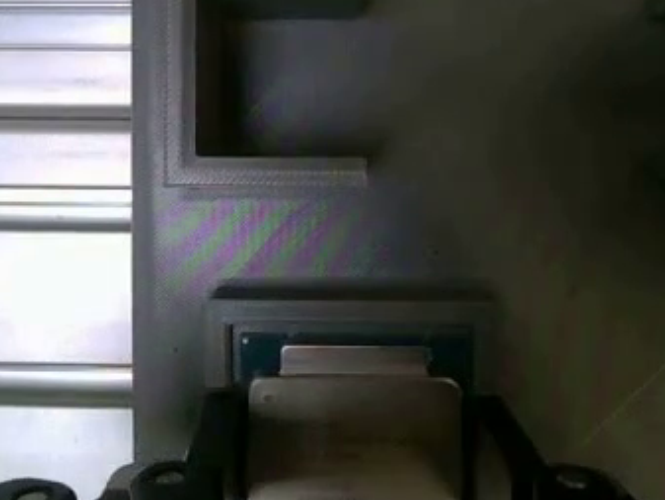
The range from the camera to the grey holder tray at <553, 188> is 162 millimeters.
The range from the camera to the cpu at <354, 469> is 154 millimeters.
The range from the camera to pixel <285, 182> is 126 millimeters.
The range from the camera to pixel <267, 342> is 155 millimeters.
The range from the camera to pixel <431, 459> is 154 millimeters.
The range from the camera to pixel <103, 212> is 168 millimeters.
